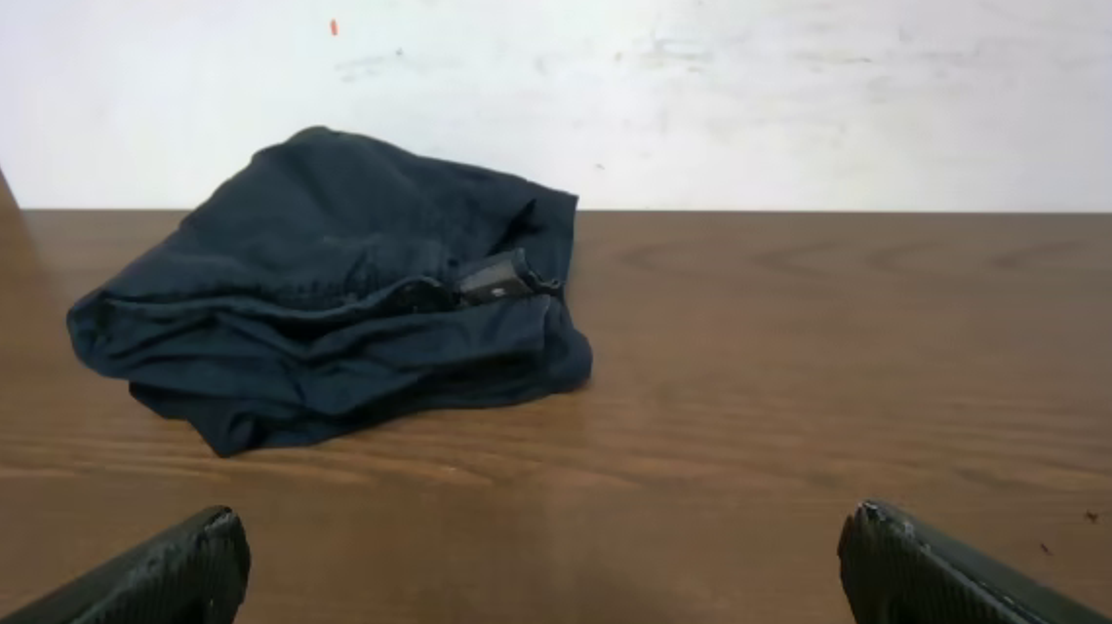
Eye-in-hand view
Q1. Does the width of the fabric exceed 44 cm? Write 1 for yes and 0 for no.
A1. 0

